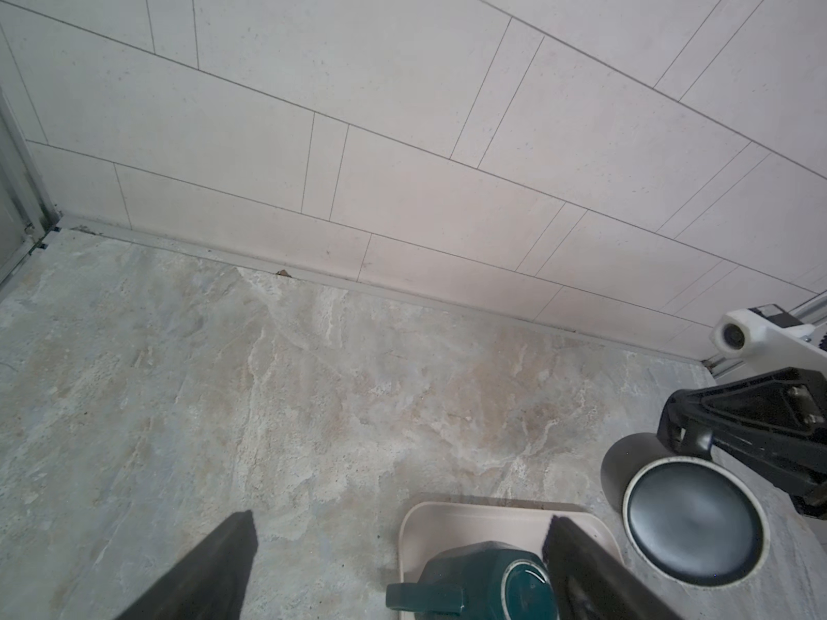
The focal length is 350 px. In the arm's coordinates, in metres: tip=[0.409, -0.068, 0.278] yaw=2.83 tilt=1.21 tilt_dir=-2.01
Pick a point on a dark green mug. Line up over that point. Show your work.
Dark green mug: pixel (487, 579)
Spot straight below the gripper: (287, 618)
Error right in the picture ~ 0.123 m
Error up in the picture ~ 0.014 m
Picture right, in the arm's axes = (cos(yaw), sin(yaw)) = (cos(2.83), sin(2.83)) = (-0.952, 0.307)
Picture up, in the arm's axes = (-sin(yaw), cos(yaw)) = (-0.307, -0.952)
Move = error right * picture right + error up * picture up = 0.123 * (-0.952, 0.307) + 0.014 * (-0.307, -0.952) = (-0.121, 0.024) m
Target = tip + move = (0.409, -0.068) + (-0.121, 0.024) = (0.288, -0.044) m
Length of the move = sqrt((-0.121)**2 + 0.024**2) = 0.123 m
Lined up before the move (within 0.02 m)? 0.123 >= 0.02, so no
